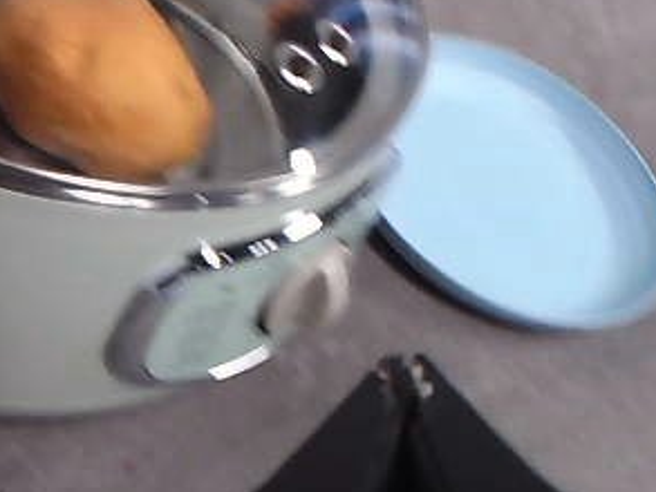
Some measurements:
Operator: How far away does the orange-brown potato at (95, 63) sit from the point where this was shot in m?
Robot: 0.350
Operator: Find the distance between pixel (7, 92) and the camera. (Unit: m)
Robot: 0.368
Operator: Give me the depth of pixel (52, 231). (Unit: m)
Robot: 0.270
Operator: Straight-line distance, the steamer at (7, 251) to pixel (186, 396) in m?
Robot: 0.140
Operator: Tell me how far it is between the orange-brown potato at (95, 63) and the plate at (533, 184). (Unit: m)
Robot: 0.288
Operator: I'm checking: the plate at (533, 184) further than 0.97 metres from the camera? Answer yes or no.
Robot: No
